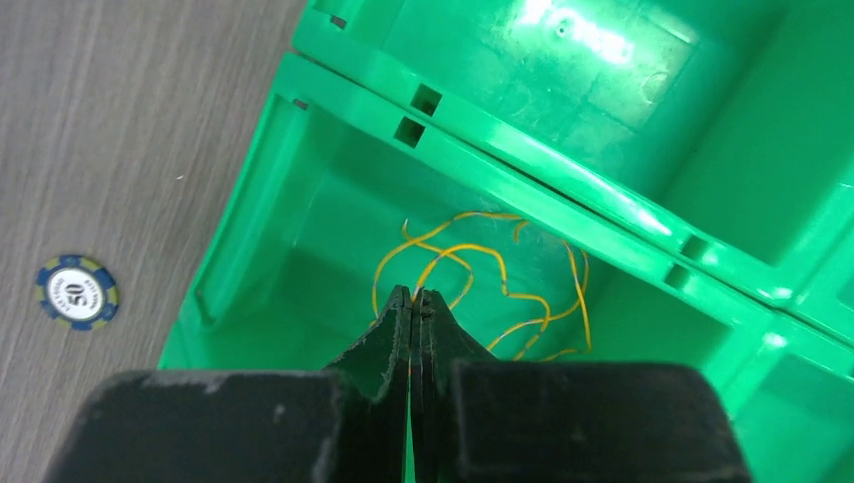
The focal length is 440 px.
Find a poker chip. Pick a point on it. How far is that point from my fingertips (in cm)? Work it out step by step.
Where the fingertips would meet: at (417, 296), depth: about 14.9 cm
Poker chip: at (76, 284), depth: about 21.5 cm
Forward = object depth - fingertip depth = 21.5 - 14.9 = 6.6 cm
Right of the fingertips: about -17.2 cm
Down from the fingertips: about 0.3 cm
Distance = sqrt(forward^2 + right^2 + down^2) = sqrt(6.6^2 + (-17.2)^2 + 0.3^2) = 18.4 cm
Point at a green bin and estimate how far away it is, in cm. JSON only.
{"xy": [666, 105], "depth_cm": 19.0}
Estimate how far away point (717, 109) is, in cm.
18.9
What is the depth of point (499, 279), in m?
0.209
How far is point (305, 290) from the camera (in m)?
0.210
